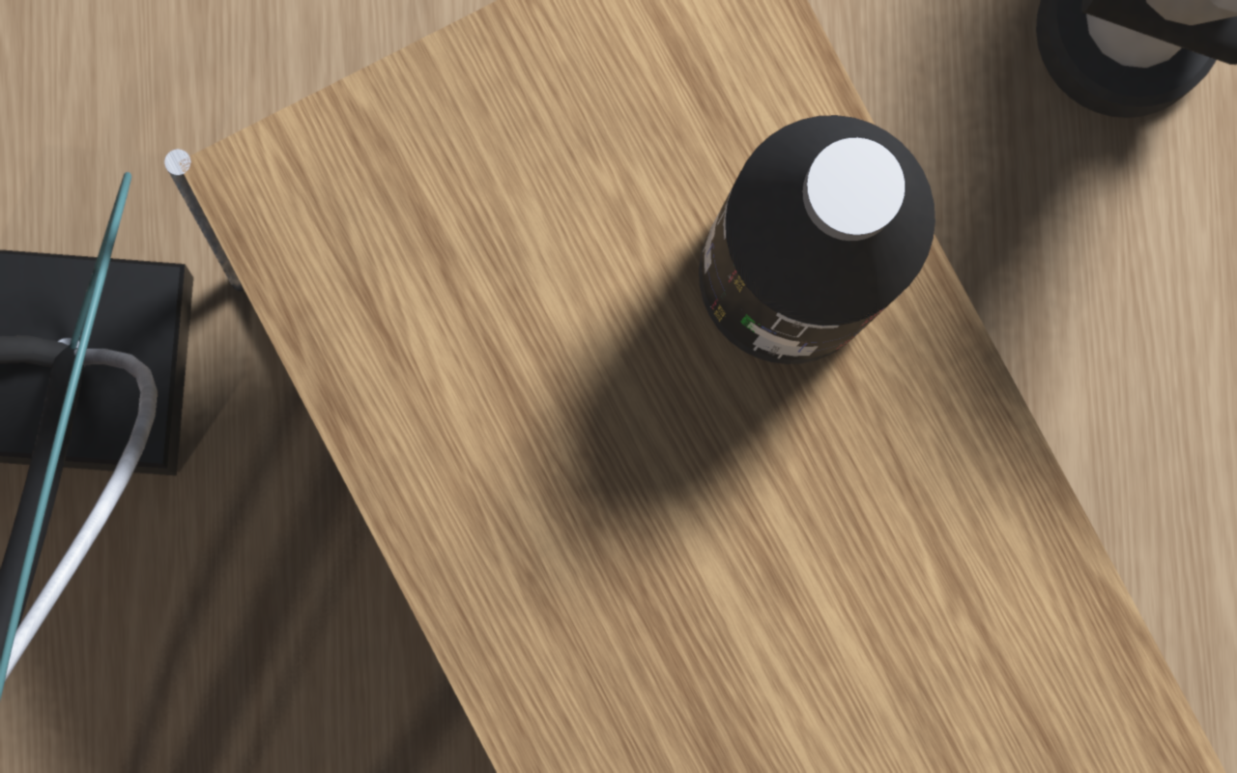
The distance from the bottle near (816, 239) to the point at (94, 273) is 0.47 metres.
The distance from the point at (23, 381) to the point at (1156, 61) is 0.54 metres.
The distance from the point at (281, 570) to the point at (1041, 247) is 0.39 metres.
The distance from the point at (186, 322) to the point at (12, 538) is 0.20 metres.
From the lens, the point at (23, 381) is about 1.34 metres away.
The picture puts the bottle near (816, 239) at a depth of 0.93 metres.
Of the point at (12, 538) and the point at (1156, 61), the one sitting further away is the point at (1156, 61).
